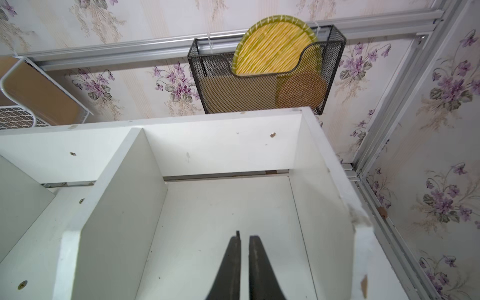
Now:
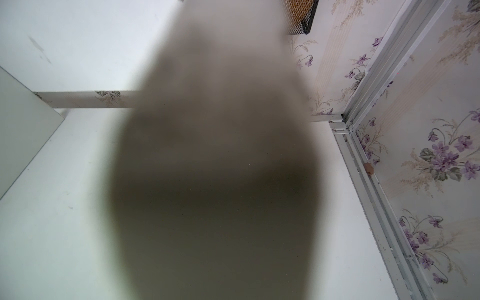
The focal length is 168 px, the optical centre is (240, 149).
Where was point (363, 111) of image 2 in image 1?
[369, 162]
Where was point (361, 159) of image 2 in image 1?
[374, 203]
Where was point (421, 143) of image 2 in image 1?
[422, 190]
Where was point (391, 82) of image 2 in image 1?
[388, 140]
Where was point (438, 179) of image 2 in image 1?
[443, 221]
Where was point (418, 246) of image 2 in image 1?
[441, 287]
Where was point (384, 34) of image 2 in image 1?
[375, 108]
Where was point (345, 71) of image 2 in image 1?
[349, 131]
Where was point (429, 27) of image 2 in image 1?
[407, 105]
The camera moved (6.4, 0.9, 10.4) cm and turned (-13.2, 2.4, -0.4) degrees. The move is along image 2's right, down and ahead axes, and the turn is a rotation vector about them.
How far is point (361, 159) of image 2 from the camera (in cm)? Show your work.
Match in image 1: (374, 203)
Lens distortion: small
Without the rotation = (374, 203) rotated by (13.2, -2.4, 0.4) degrees = (357, 162)
Parallax in x = 357 - 361 = -4 px, too small to triangulate
Estimated depth ≈ 46.3 cm
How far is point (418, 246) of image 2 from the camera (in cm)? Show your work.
Match in image 1: (441, 287)
Lens distortion: small, but non-square pixels can throw off triangulation
Estimated depth ≈ 35.0 cm
